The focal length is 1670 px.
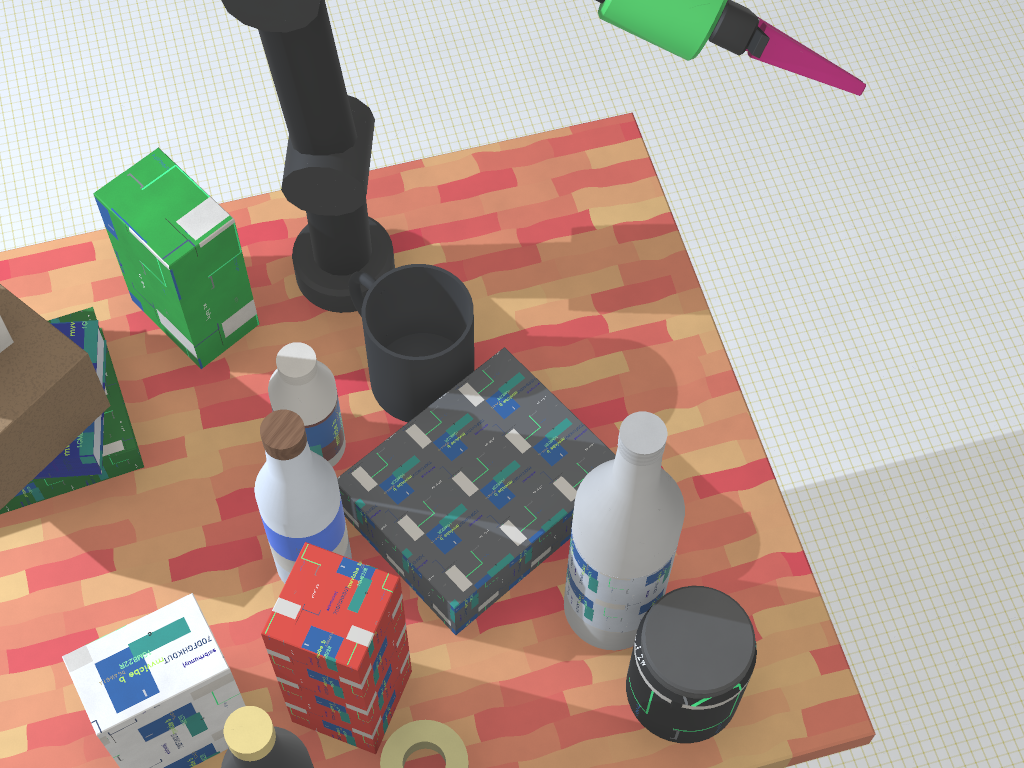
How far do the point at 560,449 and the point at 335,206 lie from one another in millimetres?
258

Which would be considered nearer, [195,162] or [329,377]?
[329,377]

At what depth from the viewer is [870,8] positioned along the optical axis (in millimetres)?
2489

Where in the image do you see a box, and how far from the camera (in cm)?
(179, 256), 126.4 cm

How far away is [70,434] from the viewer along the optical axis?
1282mm

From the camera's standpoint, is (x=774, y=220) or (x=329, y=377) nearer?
(x=329, y=377)

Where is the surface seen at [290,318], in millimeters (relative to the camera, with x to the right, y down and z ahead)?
(-190, -56, 1427)

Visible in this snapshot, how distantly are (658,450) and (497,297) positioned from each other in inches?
16.97

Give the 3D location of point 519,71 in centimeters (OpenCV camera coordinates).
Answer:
(1.1, -45.5, 242.4)

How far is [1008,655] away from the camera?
2013 mm

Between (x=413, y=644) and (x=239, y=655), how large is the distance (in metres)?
0.134

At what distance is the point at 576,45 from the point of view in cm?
244.9

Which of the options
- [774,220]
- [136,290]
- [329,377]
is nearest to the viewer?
[329,377]

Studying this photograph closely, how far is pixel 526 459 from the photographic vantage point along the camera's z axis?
130.0cm

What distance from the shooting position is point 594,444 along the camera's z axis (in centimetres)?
130.7

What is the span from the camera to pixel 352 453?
136.7 cm

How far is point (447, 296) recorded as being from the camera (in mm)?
1352

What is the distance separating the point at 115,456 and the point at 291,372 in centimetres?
18.8
